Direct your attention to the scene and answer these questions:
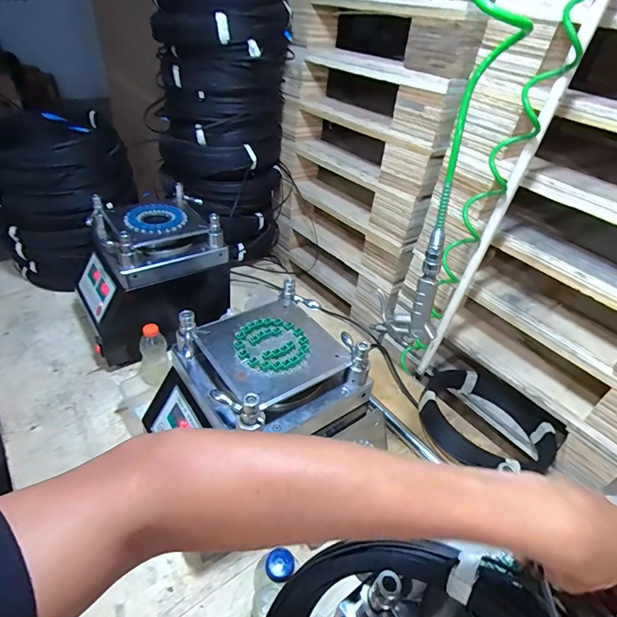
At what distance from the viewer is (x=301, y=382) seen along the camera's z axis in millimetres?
515

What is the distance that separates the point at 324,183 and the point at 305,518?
122.9 centimetres

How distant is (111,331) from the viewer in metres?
0.89

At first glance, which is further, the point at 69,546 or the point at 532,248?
the point at 532,248

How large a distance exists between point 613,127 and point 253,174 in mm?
800

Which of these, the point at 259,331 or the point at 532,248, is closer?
the point at 259,331

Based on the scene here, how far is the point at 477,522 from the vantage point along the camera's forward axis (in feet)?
0.78

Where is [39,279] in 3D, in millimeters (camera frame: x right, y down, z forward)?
(-682, -75, 1016)

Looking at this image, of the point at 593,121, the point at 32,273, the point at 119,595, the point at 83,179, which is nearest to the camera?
the point at 119,595

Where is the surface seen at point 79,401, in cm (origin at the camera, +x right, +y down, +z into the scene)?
(-44.0, 18.0, 77.2)

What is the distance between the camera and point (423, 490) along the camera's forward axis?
0.24 metres

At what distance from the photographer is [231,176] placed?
1.07 metres

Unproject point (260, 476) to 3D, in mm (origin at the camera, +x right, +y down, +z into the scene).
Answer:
(-27, 94, 225)

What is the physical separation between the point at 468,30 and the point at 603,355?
0.63 metres

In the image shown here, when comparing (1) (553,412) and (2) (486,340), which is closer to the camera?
(1) (553,412)

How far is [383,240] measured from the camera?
104.6 cm

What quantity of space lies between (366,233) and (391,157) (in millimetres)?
209

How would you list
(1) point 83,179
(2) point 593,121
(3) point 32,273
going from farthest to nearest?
(3) point 32,273
(1) point 83,179
(2) point 593,121

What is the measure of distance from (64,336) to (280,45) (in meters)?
0.89

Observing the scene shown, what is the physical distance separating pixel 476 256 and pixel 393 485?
1.985 ft

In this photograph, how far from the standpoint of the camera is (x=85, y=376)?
0.83 m

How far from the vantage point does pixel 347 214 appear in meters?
1.10

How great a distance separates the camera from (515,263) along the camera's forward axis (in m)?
1.00
